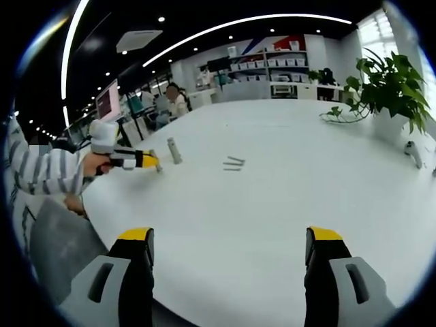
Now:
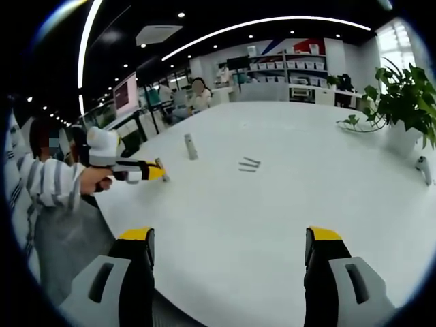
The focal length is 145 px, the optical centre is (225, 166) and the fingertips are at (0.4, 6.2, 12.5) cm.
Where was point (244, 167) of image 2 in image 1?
[229, 166]
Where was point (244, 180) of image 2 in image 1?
[229, 179]
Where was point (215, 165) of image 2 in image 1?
[200, 166]
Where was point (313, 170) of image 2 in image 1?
[299, 164]
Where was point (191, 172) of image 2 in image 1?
[176, 175]
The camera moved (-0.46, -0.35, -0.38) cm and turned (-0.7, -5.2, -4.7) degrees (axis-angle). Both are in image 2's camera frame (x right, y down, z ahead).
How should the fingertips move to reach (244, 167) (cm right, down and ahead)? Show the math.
In image 1: (229, 166)
Lens distortion: small
Without the rotation = (229, 166) rotated by (0.7, 5.2, 4.7) degrees = (242, 165)
Parallax in x = 242 - 244 = -2 px, too small to triangulate
Estimated depth: about 33.9 cm
Right of the camera: about 4.6 cm
Down from the camera: about 0.2 cm
Offset = (right, down, depth) - fingertips = (4.6, 0.2, 33.9) - (0.4, 6.2, 12.5) = (4.2, -6.0, 21.4) cm
Between the fingers? no
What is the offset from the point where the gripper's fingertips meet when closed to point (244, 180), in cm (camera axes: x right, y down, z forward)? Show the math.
In image 1: (229, 179)
Lens distortion: small
Without the rotation = (229, 179) rotated by (0.7, 5.2, 4.7) degrees = (241, 178)
Parallax in x = 241 - 244 = -3 px, too small to triangulate
Estimated depth: about 30.1 cm
Right of the camera = (x - centre x) * depth / focal length = (244 - 225) * 30.1 / 145 = 3.9 cm
Down from the camera = (y - centre y) * depth / focal length = (180 - 166) * 30.1 / 145 = 2.9 cm
Offset = (right, down, depth) - fingertips = (3.9, 2.9, 30.1) - (0.4, 6.2, 12.5) = (3.5, -3.3, 17.6) cm
Between the fingers? no
